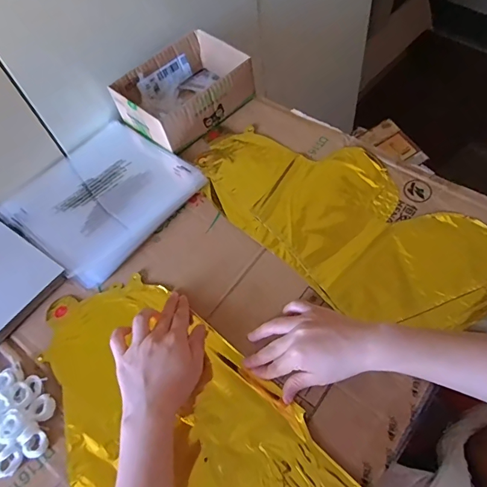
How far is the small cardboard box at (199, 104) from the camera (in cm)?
63.7
